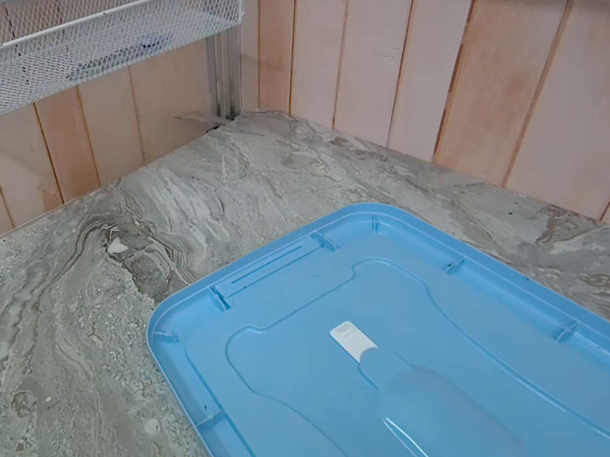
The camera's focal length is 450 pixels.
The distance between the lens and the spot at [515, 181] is 48 cm.
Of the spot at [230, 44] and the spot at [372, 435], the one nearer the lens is the spot at [372, 435].
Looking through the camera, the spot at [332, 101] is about 57 cm away.
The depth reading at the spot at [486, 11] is 44 cm.
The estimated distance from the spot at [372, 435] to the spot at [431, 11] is 36 cm.
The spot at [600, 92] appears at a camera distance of 42 cm.
